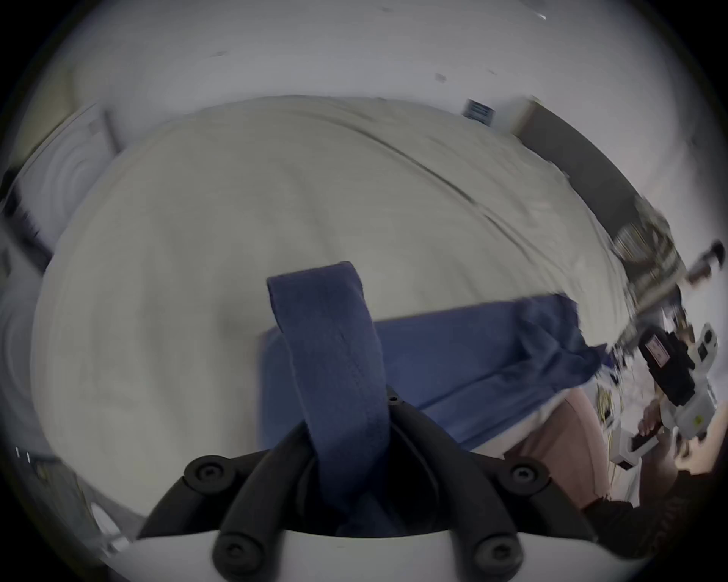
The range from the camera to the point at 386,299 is 9.4 inches.
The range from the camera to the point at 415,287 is 10.0 inches.
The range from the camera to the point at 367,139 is 15.7 inches.
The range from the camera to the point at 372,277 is 9.8 inches.
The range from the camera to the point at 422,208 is 12.7 inches.
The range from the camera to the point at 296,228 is 10.2 inches.
